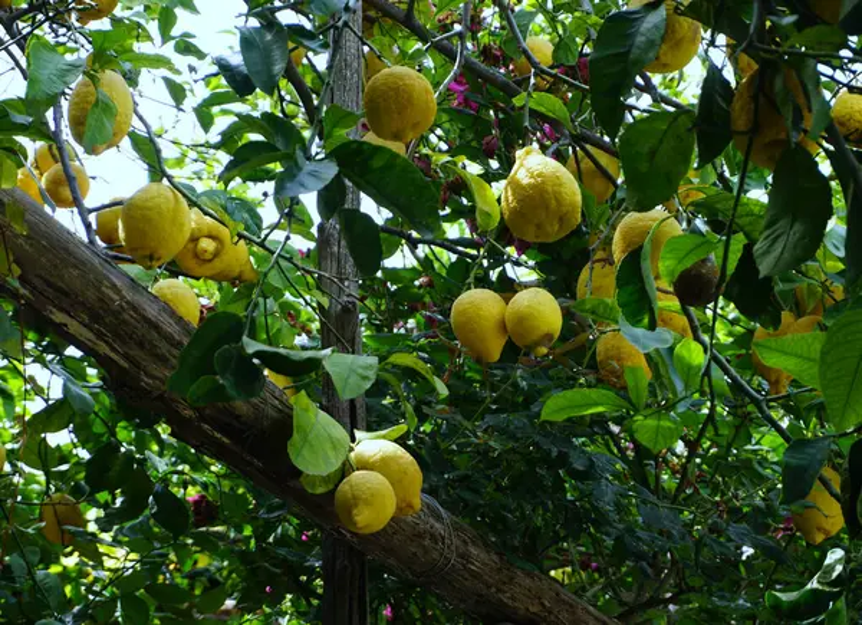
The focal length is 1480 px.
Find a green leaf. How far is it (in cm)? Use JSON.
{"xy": [793, 213], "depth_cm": 113.1}
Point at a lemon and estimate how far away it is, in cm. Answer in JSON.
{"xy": [766, 119], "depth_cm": 115.8}
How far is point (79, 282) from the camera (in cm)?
195.2
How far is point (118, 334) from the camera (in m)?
1.98
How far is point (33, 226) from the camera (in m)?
1.95
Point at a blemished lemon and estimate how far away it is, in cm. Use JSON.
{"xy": [540, 198], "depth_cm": 170.5}
